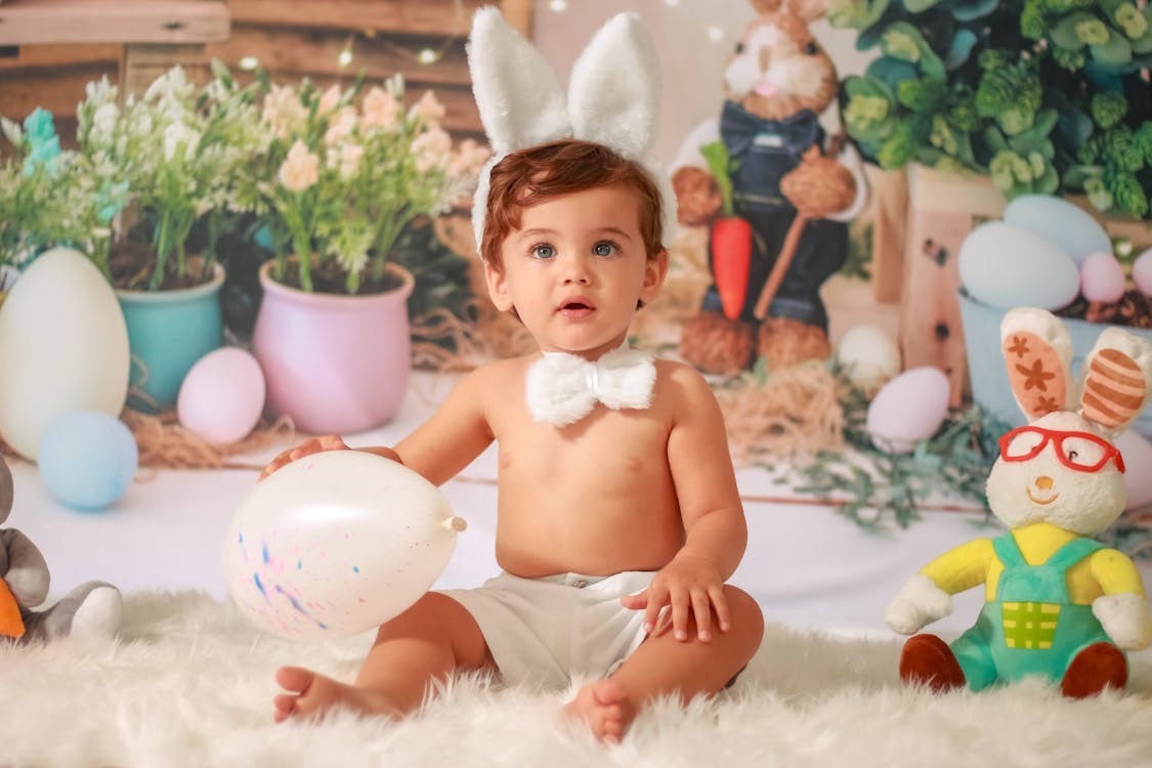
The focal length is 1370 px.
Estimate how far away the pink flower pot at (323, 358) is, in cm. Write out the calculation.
Opposite edges: (387, 265), (386, 424)
Physical size ≈ 28.4 cm
Size in pixels = √((387 - 386)² + (424 - 265)²) = 159 px
Depth = focal length · physical size / size in pixels = 1370 · 28.4 / 159 = 244.7 cm
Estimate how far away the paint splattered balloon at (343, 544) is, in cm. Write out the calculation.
Opposite edges: (227, 530), (466, 529)
Physical size ≈ 23.2 cm
Size in pixels = √((466 - 227)² + (530 - 529)²) = 239 px
Depth = focal length · physical size / size in pixels = 1370 · 23.2 / 239 = 133.0 cm
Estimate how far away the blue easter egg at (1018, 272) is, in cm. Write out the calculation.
Opposite edges: (958, 252), (1079, 291)
Physical size ≈ 20.6 cm
Size in pixels = √((1079 - 958)² + (291 - 252)²) = 127 px
Depth = focal length · physical size / size in pixels = 1370 · 20.6 / 127 = 222.2 cm
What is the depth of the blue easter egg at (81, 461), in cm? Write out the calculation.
Opposite edges: (36, 461), (138, 461)
Physical size ≈ 16.7 cm
Size in pixels = 138 - 36 = 102 px
Depth = focal length · physical size / size in pixels = 1370 · 16.7 / 102 = 224.3 cm
